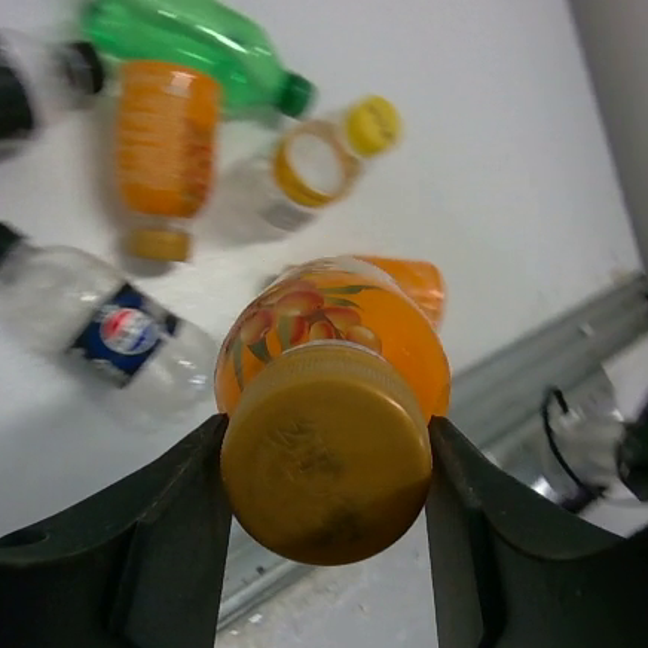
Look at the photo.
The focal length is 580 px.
1. Judging by true size rather than image size, which is smaller: the orange bottle @ (167,118) or the yellow cap @ (326,446)? Answer in JSON.
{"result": "yellow cap"}
2. Could you check if the yellow cap @ (326,446) is to the left or right of the orange bottle @ (167,118) in this image? Answer in JSON.
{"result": "right"}
3. Compared with the green bottle @ (204,36), which side is the yellow cap @ (326,446) on in the image, left or right? Answer in JSON.
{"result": "right"}
4. To end up at the yellow cap @ (326,446), does the green bottle @ (204,36) have to move farther from the camera or closer to it? Answer in JSON.
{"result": "closer"}
5. Which way, closer to the camera or farther from it, must the orange bottle @ (167,118) be carried to arrive at the yellow cap @ (326,446)? Answer in JSON.
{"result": "closer"}
6. Toward the orange bottle @ (167,118) in the image: is the yellow cap @ (326,446) moved up or down? Answer in JSON.
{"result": "up"}
